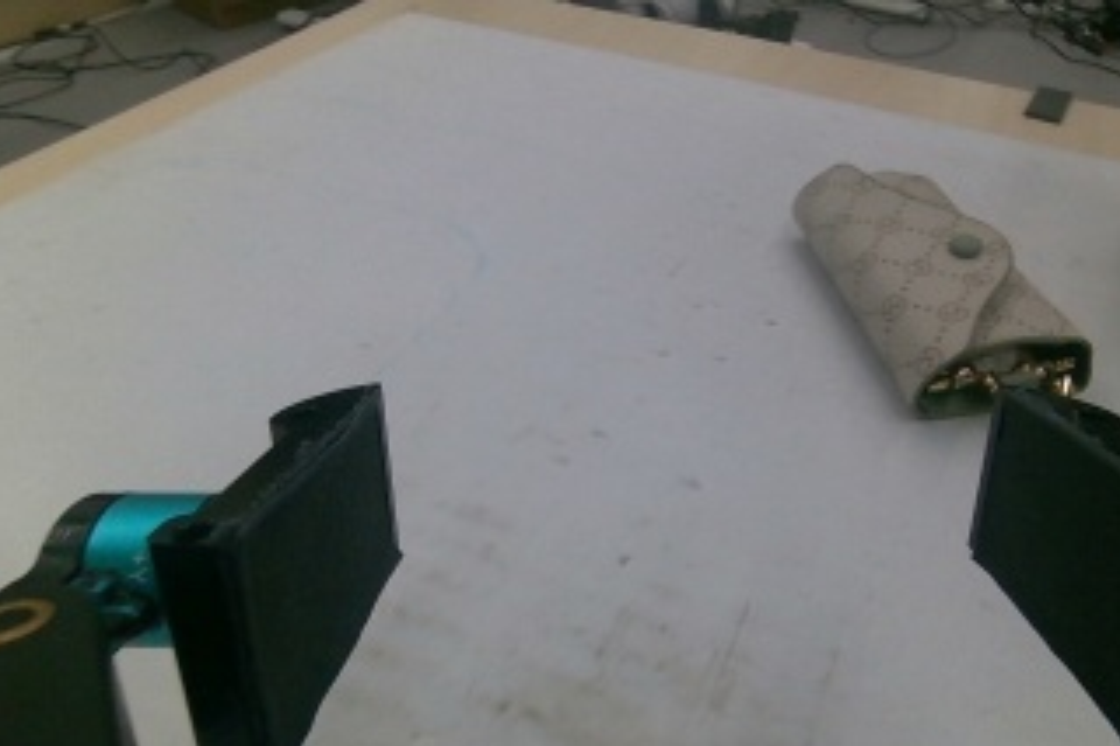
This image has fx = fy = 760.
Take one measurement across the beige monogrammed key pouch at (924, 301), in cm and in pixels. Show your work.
Physical size ≈ 5.5 cm
Edges: (874, 342), (1002, 239)
Apparent size = √((1002 - 874)² + (342 - 239)²) = 164 px
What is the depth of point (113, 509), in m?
0.080
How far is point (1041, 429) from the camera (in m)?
0.091
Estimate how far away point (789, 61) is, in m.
0.454
